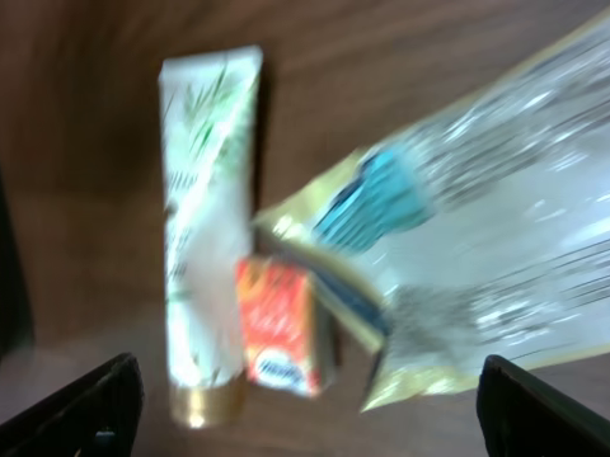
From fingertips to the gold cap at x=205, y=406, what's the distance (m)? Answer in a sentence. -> Measured from the fingertips, the gold cap at x=205, y=406 is 0.163 m away.
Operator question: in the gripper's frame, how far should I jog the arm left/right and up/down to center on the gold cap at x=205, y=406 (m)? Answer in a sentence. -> The in-plane displacement from the gripper axis to the gold cap at x=205, y=406 amounts to 0.058 m left and 0.118 m down.
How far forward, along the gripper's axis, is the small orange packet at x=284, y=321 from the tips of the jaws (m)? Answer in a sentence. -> In the pointing direction, the distance still to close between the jaws and the small orange packet at x=284, y=321 is 0.106 m.
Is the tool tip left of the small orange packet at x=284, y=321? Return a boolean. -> False
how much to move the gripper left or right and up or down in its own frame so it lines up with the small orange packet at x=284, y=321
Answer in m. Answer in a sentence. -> Aligning the claw with the small orange packet at x=284, y=321 in the gripper frame takes 0.013 m left and 0.065 m down.
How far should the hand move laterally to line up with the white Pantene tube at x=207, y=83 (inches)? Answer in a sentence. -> The left/right gap between the gripper fingers and the white Pantene tube at x=207, y=83 measures 2.1 in left.
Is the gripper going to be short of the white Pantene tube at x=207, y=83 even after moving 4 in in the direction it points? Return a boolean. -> True
